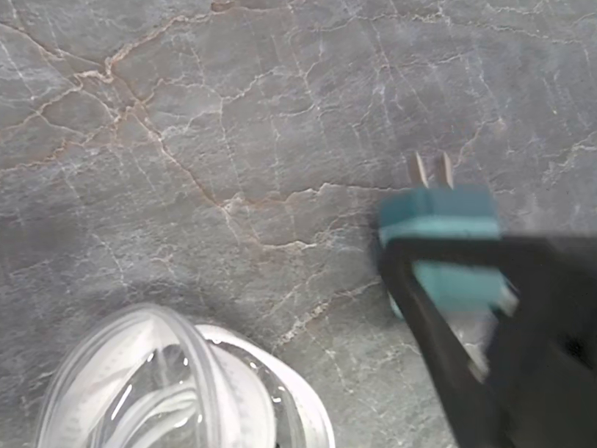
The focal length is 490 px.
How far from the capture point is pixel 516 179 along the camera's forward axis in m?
0.274

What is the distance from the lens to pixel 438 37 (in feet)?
0.885

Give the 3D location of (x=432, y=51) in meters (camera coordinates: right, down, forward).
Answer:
(0.061, -0.077, 0.266)

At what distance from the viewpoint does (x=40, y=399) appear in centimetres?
14.9

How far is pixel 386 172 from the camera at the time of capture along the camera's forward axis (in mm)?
237

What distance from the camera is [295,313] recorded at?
0.201 metres

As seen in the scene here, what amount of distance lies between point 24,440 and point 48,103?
0.112 metres

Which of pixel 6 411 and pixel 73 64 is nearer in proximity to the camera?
pixel 6 411

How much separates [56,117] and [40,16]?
3.8 cm

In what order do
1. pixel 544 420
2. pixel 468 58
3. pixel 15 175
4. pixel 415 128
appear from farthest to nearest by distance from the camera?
pixel 468 58, pixel 415 128, pixel 15 175, pixel 544 420

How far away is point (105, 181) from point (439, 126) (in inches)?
6.32

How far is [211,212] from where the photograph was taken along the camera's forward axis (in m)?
0.193

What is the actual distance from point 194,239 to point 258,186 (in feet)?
0.116

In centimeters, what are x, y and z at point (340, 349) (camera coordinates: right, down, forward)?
(1.5, 4.9, 20.7)

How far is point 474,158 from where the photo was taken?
26.4 cm

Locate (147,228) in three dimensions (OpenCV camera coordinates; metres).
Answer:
(-0.057, 0.002, 0.179)

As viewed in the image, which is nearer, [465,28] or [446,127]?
[446,127]

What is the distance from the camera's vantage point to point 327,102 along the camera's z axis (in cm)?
23.1

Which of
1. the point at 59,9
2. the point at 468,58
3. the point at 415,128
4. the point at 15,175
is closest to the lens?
the point at 15,175

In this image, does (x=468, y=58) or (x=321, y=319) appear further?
(x=468, y=58)

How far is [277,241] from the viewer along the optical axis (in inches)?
8.03

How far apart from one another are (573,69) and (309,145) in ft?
0.569

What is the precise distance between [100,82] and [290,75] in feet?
0.269
